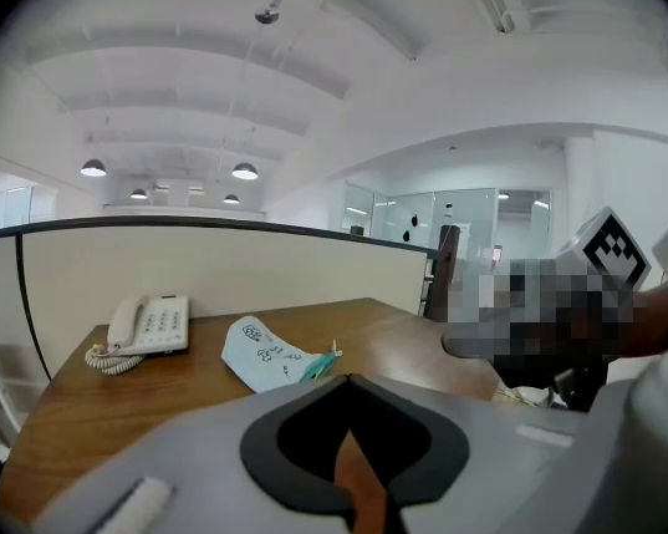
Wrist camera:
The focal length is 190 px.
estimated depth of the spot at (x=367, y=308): 70 cm
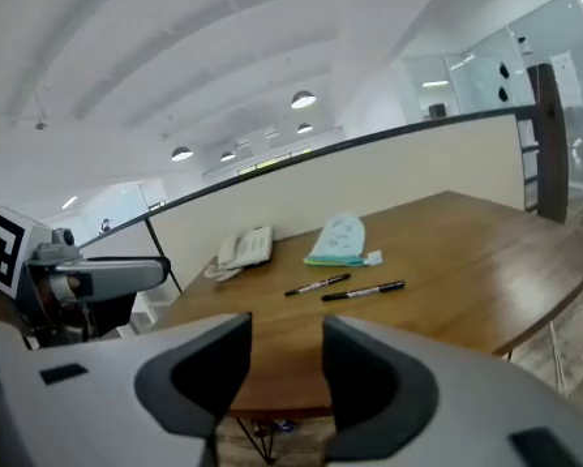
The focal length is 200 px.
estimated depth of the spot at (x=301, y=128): 518 cm
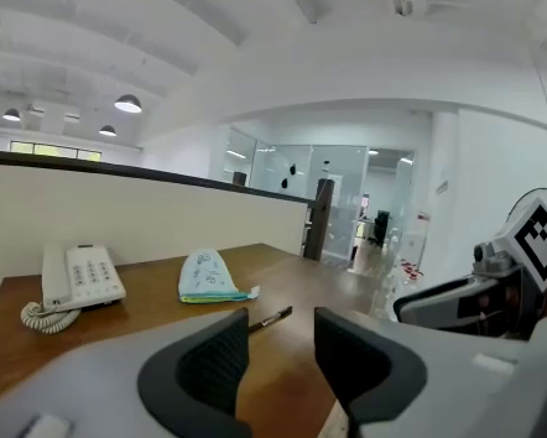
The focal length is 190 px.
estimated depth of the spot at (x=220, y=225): 76 cm
